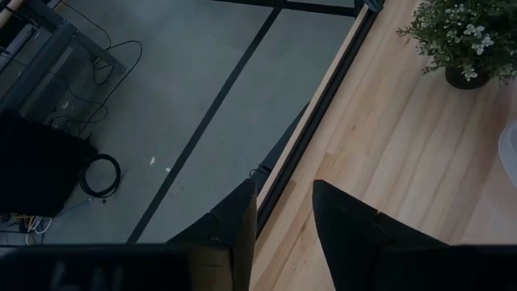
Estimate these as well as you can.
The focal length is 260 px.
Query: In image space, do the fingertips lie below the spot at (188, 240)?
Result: No
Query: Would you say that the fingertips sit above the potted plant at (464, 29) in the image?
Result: No
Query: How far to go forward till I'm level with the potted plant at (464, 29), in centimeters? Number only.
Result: 25.4
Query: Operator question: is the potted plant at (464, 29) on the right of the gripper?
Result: Yes
